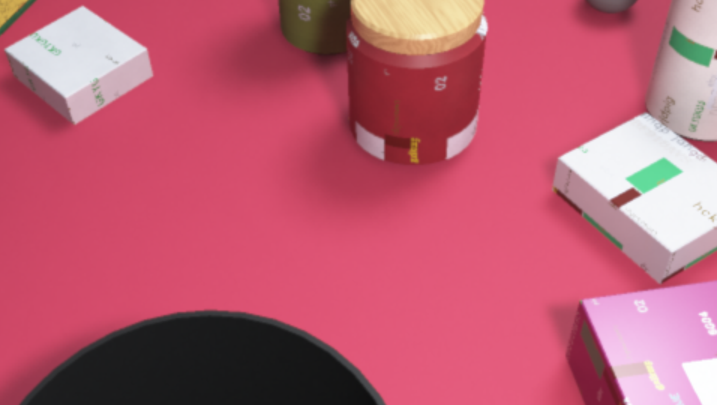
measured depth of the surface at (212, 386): 43.4 centimetres
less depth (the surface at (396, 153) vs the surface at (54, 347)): the surface at (54, 347)
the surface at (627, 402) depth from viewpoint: 41.6 centimetres
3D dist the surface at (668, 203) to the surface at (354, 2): 21.1 centimetres
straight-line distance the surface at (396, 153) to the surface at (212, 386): 20.6 centimetres
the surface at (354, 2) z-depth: 53.0 centimetres
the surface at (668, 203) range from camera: 52.2 centimetres
